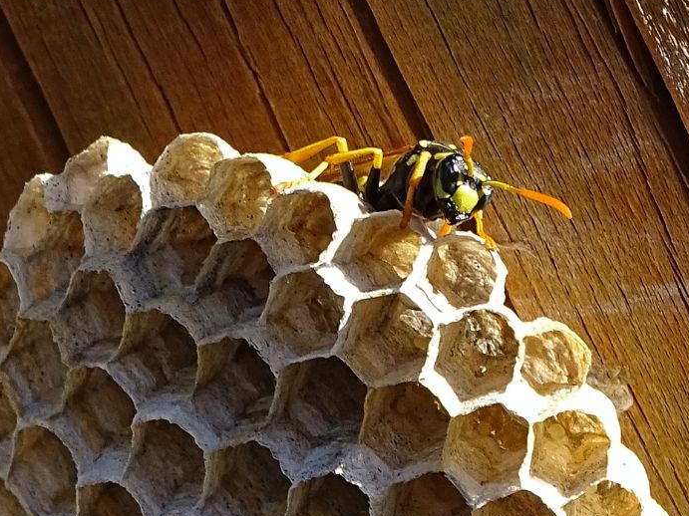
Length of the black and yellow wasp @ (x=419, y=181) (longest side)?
close to 1.6 centimeters

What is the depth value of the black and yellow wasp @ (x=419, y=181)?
Approximately 11.6 centimeters.

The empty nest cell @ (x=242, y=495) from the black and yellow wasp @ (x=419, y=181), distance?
~2.1 centimeters

